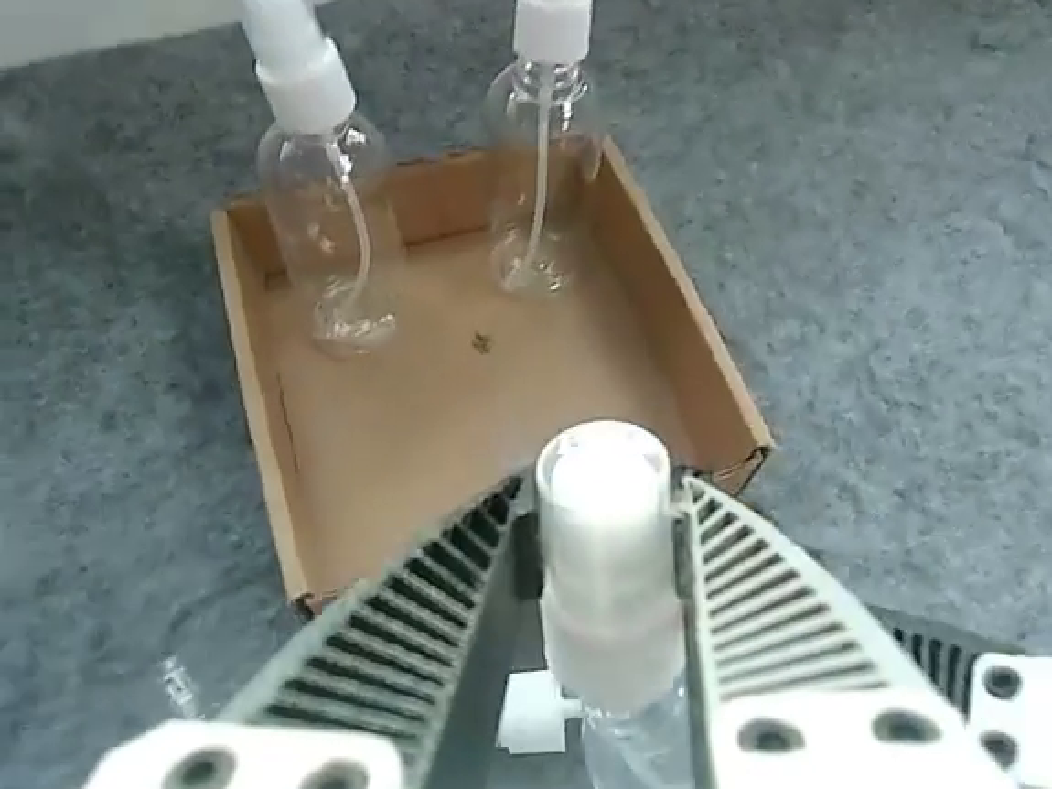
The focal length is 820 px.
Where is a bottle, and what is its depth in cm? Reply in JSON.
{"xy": [322, 160], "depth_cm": 31.6}
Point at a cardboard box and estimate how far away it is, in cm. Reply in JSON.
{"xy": [375, 443], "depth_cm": 37.0}
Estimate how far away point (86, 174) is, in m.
0.441
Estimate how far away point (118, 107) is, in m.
0.468
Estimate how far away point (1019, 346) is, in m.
0.407
